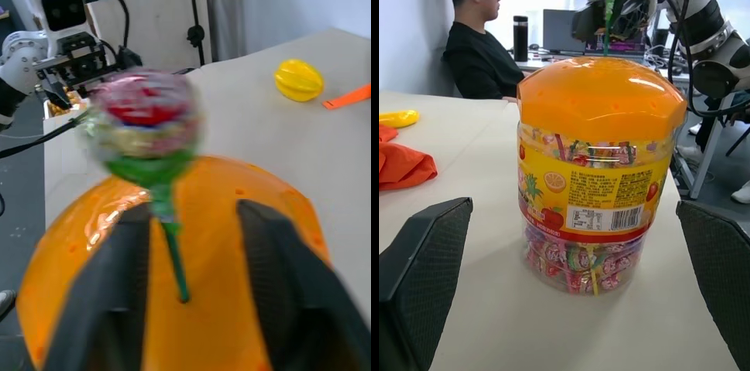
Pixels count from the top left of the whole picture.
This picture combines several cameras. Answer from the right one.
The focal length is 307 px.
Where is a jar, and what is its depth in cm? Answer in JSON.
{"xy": [596, 177], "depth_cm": 20.8}
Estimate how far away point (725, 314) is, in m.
0.073
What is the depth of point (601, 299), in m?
0.273
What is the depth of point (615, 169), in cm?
20.5
